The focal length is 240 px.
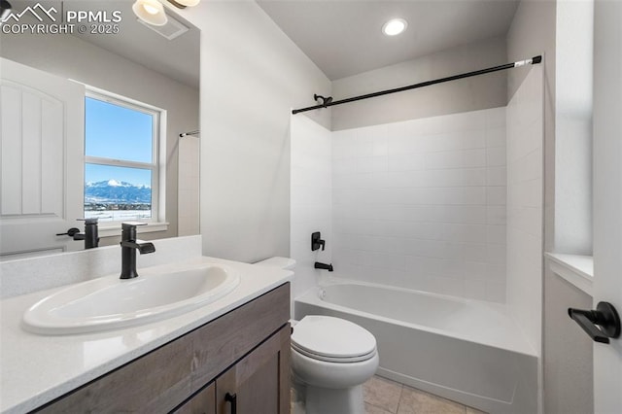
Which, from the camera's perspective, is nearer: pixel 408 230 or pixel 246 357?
pixel 246 357

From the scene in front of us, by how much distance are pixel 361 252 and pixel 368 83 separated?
1652 millimetres

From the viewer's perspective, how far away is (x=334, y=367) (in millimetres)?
1140

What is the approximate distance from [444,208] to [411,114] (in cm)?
88

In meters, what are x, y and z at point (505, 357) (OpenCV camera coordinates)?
(1.06, 0.82, 1.31)

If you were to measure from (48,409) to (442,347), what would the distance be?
1697 millimetres

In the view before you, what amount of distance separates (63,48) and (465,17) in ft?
7.26

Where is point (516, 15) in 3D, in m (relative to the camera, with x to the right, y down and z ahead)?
(1.36, -1.27, 1.60)

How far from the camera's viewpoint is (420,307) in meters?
2.05

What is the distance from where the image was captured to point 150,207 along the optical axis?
102cm

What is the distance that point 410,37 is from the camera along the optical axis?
6.12 feet

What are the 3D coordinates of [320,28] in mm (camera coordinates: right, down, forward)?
(69, -1332, 1798)

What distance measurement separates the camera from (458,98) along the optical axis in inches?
77.9

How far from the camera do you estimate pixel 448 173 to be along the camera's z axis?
2006 millimetres

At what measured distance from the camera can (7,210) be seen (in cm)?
68

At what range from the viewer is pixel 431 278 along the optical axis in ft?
6.78

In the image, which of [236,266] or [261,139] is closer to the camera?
[236,266]

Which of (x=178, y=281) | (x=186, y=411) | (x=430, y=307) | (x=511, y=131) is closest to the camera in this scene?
(x=186, y=411)

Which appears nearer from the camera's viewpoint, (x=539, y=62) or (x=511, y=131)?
(x=539, y=62)

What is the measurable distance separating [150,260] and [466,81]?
248cm

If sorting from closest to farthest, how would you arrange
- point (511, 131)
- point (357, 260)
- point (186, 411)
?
1. point (186, 411)
2. point (511, 131)
3. point (357, 260)

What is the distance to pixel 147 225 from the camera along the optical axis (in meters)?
1.01

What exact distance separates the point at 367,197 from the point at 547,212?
4.34ft
